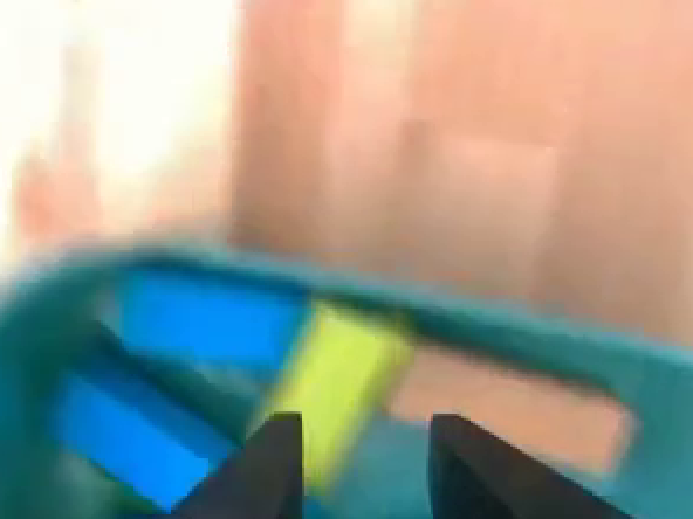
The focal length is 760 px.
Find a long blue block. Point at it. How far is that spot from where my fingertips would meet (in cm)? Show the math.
Where the fingertips would meet: at (360, 459), depth ≈ 11.0 cm
Long blue block: at (214, 319), depth ≈ 19.5 cm
Forward = object depth − fingertip depth = 19.5 − 11.0 = 8.5 cm
Right of the fingertips ≈ -3.0 cm
Down from the fingertips ≈ -2.1 cm
Distance = √(forward² + right² + down²) = √(8.5² + (-3.0)² + (-2.1)²) = 9.3 cm
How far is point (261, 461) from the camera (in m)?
0.087
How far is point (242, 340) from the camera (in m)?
0.197
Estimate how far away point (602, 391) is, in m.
0.239
